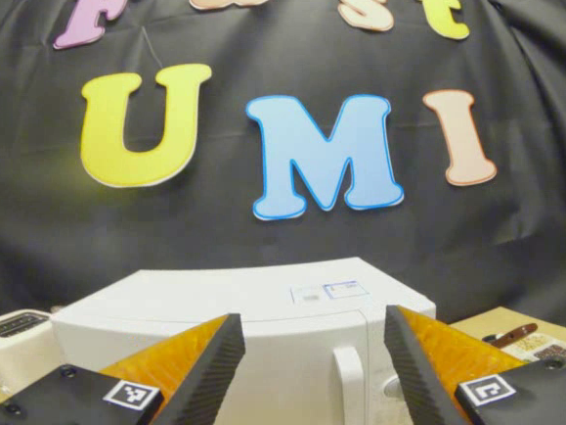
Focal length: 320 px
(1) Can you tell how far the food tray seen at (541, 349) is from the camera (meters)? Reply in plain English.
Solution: Relative to the camera, the food tray seen at (541, 349) sits at a depth of 0.397 meters.
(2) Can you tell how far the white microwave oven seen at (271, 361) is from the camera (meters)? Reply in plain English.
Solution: Relative to the camera, the white microwave oven seen at (271, 361) sits at a depth of 0.281 meters.
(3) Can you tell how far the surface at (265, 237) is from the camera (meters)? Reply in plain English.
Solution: Relative to the camera, the surface at (265, 237) sits at a depth of 0.676 meters.
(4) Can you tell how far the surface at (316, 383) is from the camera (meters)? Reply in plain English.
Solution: Relative to the camera, the surface at (316, 383) sits at a depth of 0.285 meters.
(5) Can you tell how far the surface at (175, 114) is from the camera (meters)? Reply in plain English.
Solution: Relative to the camera, the surface at (175, 114) sits at a depth of 0.658 meters.
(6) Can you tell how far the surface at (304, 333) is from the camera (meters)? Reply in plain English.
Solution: Relative to the camera, the surface at (304, 333) sits at a depth of 0.283 meters.
